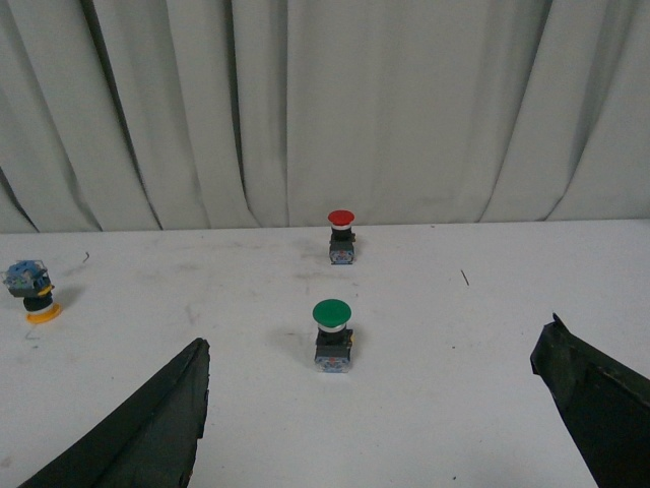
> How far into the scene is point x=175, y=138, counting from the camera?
609 millimetres
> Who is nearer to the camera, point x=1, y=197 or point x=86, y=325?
point x=86, y=325
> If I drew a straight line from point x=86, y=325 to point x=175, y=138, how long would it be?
292 millimetres
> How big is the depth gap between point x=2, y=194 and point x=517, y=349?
233 millimetres
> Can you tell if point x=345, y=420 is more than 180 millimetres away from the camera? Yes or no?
yes
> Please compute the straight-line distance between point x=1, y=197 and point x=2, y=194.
8 millimetres
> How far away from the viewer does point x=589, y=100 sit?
573 millimetres
